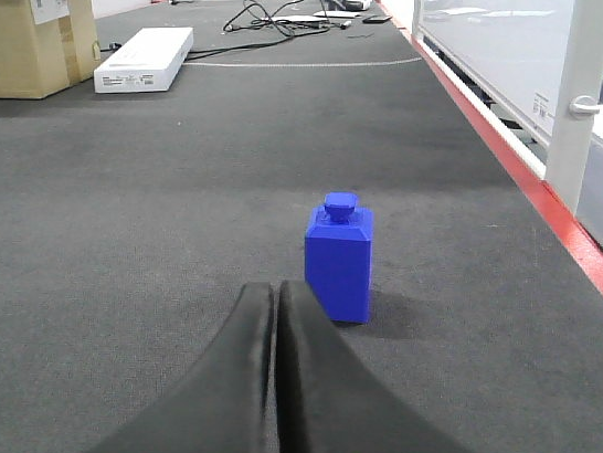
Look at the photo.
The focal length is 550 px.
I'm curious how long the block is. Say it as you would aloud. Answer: nine centimetres
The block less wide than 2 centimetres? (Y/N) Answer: N
